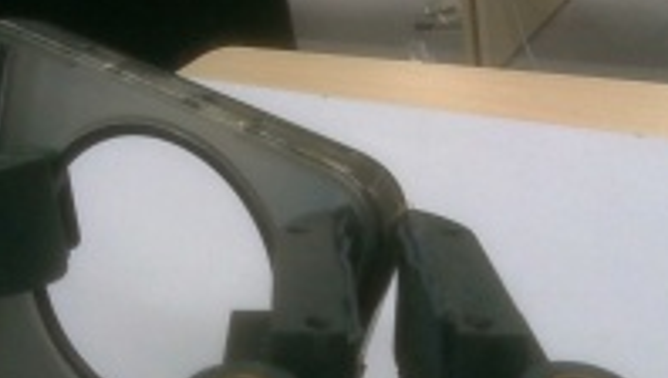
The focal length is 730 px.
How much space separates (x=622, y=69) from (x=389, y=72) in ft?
4.709

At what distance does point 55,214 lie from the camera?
12.9 centimetres

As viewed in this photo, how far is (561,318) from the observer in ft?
0.944

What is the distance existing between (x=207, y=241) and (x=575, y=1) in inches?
80.18

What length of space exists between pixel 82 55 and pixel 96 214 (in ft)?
0.940

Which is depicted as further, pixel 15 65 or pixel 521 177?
pixel 521 177

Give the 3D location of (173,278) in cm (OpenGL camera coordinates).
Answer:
(-7.9, -4.4, -35.6)

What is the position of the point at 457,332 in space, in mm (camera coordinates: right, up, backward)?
(12, -15, -74)

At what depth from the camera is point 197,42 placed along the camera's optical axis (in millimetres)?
1590

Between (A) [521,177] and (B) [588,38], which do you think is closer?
(A) [521,177]

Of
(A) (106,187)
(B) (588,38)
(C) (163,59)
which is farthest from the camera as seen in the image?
(B) (588,38)

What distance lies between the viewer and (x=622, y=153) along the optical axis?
374 mm

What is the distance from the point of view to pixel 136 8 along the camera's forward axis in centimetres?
147.0

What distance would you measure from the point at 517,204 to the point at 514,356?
0.290 m

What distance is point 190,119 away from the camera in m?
0.114

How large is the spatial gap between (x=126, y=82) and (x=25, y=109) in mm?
34

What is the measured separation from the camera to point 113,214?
416 millimetres

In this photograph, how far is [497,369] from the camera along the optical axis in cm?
7.4

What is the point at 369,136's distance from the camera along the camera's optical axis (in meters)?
0.437

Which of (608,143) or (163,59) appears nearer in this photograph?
(608,143)

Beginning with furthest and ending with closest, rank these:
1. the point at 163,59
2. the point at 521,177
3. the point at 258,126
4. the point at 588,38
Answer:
the point at 588,38
the point at 163,59
the point at 521,177
the point at 258,126

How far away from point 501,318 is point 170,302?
0.285 meters

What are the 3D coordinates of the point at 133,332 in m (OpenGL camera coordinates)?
(-0.092, -0.066, -0.328)
